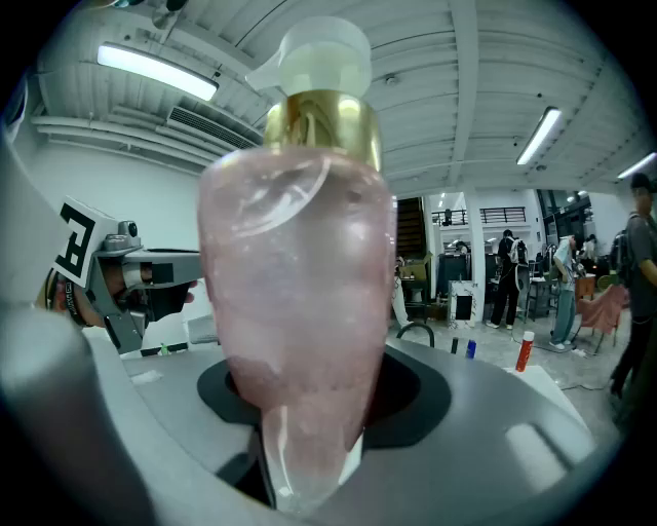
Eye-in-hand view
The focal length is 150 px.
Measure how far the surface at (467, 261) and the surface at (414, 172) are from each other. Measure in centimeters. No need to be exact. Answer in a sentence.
The 3D distance between the surface at (467, 261) and the surface at (414, 172) comes to 207 centimeters.

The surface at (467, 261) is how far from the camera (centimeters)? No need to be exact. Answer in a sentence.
In this image, the depth of the surface at (467, 261) is roughly 252 centimeters.

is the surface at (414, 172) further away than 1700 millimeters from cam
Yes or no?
yes

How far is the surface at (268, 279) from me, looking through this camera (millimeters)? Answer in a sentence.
Looking through the camera, the surface at (268, 279) is about 42 millimeters away.

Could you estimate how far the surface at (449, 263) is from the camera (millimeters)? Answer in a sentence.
Along the camera's viewing axis, the surface at (449, 263) is 2690 millimeters out.

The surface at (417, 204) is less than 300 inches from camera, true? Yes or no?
yes

